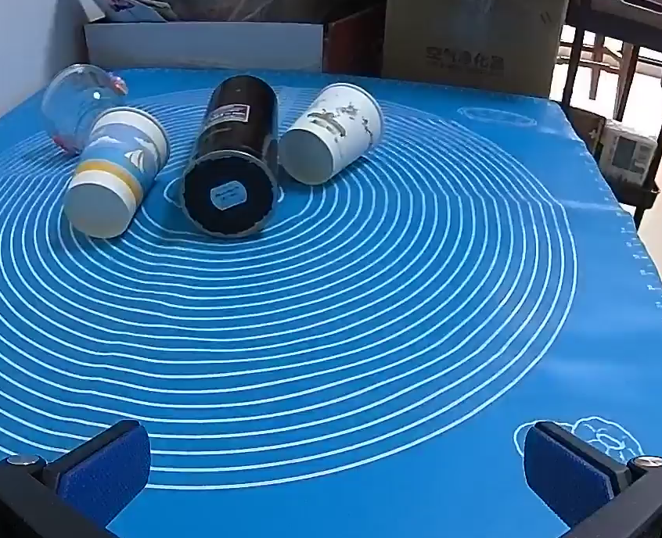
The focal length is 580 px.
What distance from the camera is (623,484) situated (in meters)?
0.085

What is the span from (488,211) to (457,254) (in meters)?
0.074

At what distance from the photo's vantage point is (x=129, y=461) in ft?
0.387

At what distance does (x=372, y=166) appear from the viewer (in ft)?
1.680

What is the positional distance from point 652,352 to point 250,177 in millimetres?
283

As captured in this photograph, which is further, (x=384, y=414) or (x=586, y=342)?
(x=586, y=342)

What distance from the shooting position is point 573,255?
1.330 feet

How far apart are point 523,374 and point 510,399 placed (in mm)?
22

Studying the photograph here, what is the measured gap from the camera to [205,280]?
1.199 ft

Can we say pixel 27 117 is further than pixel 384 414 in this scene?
Yes

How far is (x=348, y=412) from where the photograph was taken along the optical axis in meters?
0.280

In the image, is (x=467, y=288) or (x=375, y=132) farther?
(x=375, y=132)

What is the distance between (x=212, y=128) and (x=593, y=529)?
1.278 ft

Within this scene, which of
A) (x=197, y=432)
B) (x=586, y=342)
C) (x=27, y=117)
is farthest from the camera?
(x=27, y=117)

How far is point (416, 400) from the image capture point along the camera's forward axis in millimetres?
288

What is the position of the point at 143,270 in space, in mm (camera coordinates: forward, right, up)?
(375, -125, 0)

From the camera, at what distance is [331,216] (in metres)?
0.435

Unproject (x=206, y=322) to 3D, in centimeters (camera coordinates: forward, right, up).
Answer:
(33.3, -7.3, -3.1)

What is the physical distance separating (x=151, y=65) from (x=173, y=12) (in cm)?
8.3

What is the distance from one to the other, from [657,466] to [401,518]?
0.168 meters

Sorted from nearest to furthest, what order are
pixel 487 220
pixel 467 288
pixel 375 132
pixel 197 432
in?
1. pixel 197 432
2. pixel 467 288
3. pixel 487 220
4. pixel 375 132

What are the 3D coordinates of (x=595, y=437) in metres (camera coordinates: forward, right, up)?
(0.266, 0.134, -0.085)

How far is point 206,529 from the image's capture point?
22.3 centimetres
